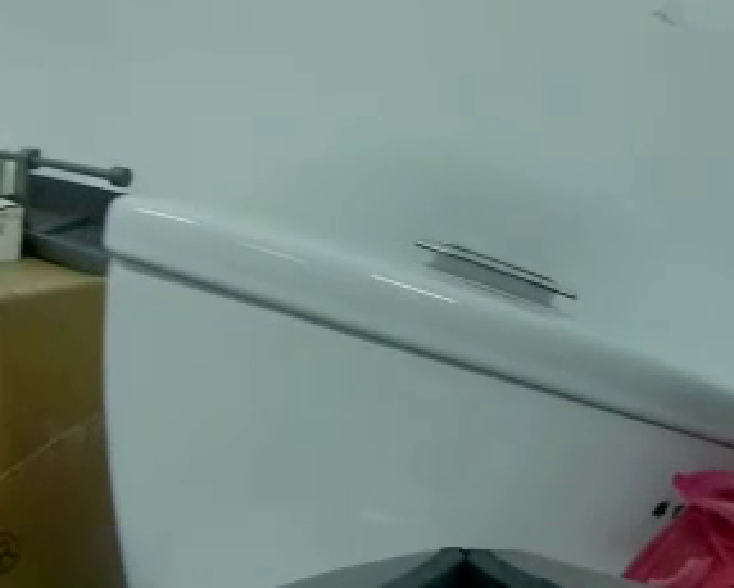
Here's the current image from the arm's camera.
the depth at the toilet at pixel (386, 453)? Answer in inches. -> Roughly 6.1 inches.
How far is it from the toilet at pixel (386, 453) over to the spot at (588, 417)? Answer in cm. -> Estimated: 8.8 centimetres.
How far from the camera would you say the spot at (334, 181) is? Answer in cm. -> It's about 37.1 centimetres away.
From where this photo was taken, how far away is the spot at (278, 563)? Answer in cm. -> Roughly 17.6 centimetres from the viewpoint.
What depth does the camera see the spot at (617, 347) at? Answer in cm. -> Close to 13.5 centimetres.
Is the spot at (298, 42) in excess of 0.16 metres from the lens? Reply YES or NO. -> YES.
